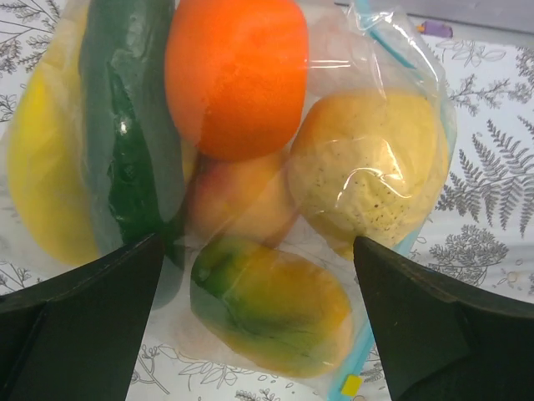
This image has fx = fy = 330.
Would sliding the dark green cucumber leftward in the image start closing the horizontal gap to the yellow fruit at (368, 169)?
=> no
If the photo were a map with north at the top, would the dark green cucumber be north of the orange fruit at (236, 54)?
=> no
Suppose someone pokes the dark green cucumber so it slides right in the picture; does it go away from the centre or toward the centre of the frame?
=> toward the centre
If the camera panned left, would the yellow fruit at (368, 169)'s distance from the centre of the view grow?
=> yes
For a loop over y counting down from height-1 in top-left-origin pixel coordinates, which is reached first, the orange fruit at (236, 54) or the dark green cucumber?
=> the dark green cucumber
